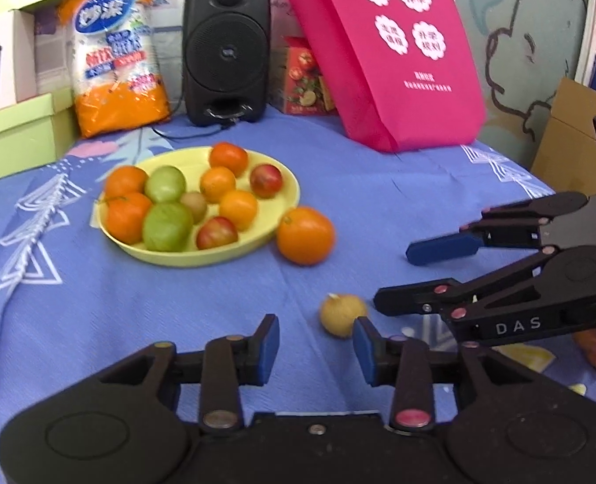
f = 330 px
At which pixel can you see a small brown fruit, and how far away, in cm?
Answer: (342, 314), 16.8 cm
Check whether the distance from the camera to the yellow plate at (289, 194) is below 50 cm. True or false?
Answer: true
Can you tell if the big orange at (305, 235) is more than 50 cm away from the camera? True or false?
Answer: false
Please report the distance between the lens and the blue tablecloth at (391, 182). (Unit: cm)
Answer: I'd say 34.9 cm.
